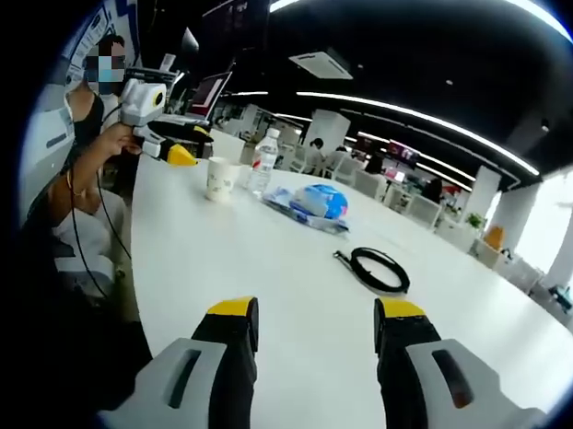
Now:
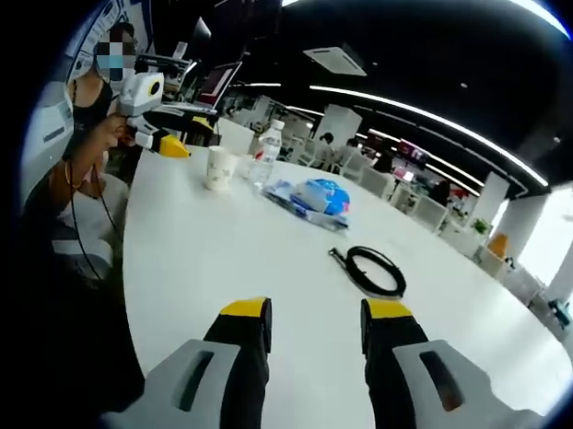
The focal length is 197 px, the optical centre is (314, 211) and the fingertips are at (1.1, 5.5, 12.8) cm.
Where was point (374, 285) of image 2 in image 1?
[380, 283]
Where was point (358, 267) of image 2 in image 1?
[363, 268]
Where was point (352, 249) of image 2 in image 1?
[355, 251]
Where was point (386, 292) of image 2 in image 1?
[391, 289]
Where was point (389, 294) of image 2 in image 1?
[394, 290]
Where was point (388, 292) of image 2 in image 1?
[393, 288]
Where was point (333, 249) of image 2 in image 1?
[337, 252]
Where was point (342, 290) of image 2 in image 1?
[349, 290]
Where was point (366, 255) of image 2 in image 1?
[369, 255]
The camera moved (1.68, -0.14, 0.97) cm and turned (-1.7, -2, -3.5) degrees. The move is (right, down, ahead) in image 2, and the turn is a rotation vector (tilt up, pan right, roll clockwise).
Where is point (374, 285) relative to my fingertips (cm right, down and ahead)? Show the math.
Same point in image 1: (380, 283)
Lens distortion: small
With the camera's turn undone = (380, 283) rotated by (1.7, 2, 3.5) degrees = (383, 281)
Disparity in x = 383 − 374 = 9 px, too small to triangulate
Depth ≈ 27.3 cm
Right of the camera ≈ 9.1 cm
Down from the camera ≈ 11.2 cm
Offset = (right, down, depth) − fingertips = (9.1, 11.2, 27.3) − (1.1, 5.5, 12.8) = (8.0, 5.7, 14.5) cm
If I closed now, would that point be between the fingertips? no
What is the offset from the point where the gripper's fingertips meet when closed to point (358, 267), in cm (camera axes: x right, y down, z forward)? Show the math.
Same point in image 1: (363, 268)
Lens distortion: small
With the camera's turn undone = (363, 268) rotated by (1.7, 2, 3.5) degrees = (367, 265)
Disparity in x = 367 − 358 = 9 px, too small to triangulate
Depth ≈ 33.5 cm
Right of the camera ≈ 7.9 cm
Down from the camera ≈ 10.0 cm
Offset = (right, down, depth) − fingertips = (7.9, 10.0, 33.5) − (1.1, 5.5, 12.8) = (6.8, 4.5, 20.7) cm
If I closed now, would that point be between the fingertips? no
